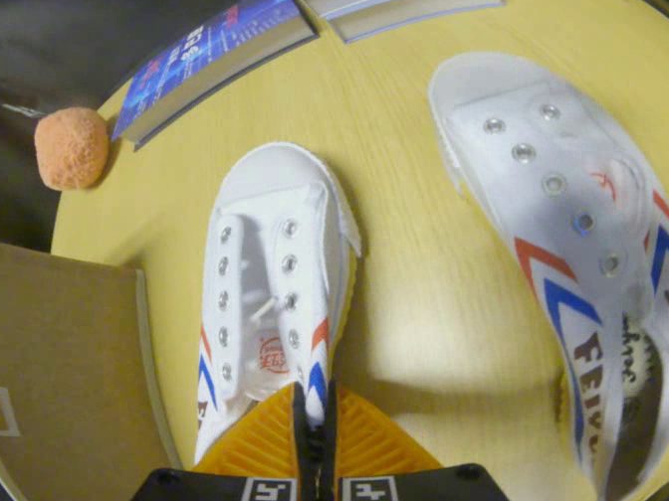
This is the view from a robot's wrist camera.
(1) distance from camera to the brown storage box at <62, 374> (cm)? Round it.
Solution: The depth is 15 cm.
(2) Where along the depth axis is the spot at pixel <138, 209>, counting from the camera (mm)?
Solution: I'd say 290 mm.
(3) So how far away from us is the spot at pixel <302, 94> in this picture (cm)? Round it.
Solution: 23 cm, roughly.
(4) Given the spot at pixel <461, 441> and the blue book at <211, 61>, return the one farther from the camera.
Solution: It would be the blue book at <211, 61>.
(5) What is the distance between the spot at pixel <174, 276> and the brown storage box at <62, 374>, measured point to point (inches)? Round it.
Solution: The distance is about 5 in.
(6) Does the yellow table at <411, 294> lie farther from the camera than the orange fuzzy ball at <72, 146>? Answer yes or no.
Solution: No.
